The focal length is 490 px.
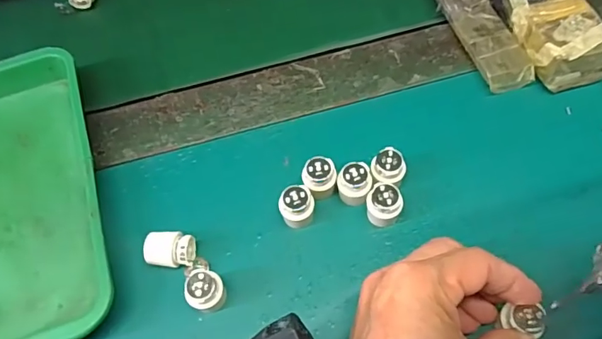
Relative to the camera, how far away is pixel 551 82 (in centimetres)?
33.9

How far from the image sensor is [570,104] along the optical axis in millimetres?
338

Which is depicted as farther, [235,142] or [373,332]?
[235,142]

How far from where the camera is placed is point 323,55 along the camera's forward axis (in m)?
0.38

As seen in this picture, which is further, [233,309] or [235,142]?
[235,142]

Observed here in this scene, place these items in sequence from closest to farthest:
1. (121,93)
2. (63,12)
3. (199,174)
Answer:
(199,174), (121,93), (63,12)

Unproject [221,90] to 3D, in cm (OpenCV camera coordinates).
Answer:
(-5.9, -5.9, 36.5)

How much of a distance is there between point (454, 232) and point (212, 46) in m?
0.25

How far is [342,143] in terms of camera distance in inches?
13.43

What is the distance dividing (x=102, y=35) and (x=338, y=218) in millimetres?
263

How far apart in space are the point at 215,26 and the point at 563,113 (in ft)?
0.93

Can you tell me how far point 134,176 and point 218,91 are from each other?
0.287 feet

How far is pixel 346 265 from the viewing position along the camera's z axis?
0.30m

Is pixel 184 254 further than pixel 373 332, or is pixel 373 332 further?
pixel 184 254

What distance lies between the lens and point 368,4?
0.42m

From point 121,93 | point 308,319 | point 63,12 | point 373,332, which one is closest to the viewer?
point 373,332

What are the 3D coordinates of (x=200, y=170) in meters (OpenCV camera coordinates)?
(-0.069, 0.001, 0.336)

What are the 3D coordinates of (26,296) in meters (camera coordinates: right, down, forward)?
(-0.168, 0.078, 0.298)

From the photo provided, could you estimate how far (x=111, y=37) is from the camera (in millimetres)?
414

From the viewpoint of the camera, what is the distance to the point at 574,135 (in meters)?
0.33

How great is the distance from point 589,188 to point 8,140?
395mm

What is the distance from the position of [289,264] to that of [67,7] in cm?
30.4

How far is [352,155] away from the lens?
0.34 m
